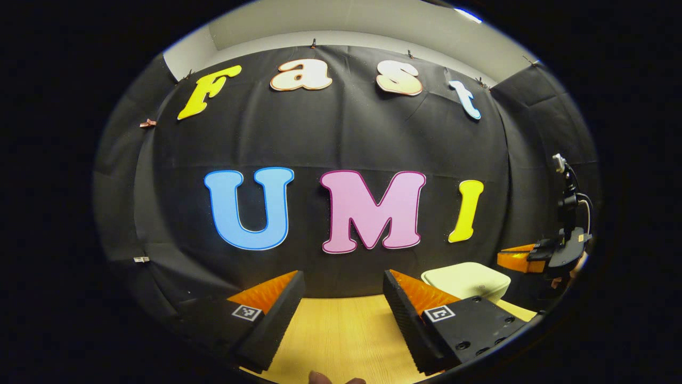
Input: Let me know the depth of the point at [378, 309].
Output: 53.6 centimetres
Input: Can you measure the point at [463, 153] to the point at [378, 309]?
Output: 77.0 centimetres
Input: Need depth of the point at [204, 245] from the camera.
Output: 47.7 centimetres
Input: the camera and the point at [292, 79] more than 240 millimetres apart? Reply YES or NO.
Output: YES
